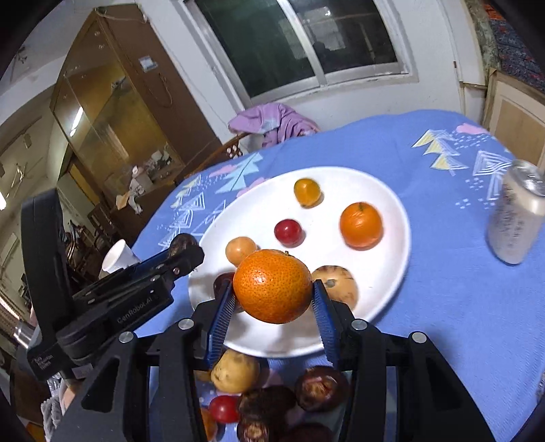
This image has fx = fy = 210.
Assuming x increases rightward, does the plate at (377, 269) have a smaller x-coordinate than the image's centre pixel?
no

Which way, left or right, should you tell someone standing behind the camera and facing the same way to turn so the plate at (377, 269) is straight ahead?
right

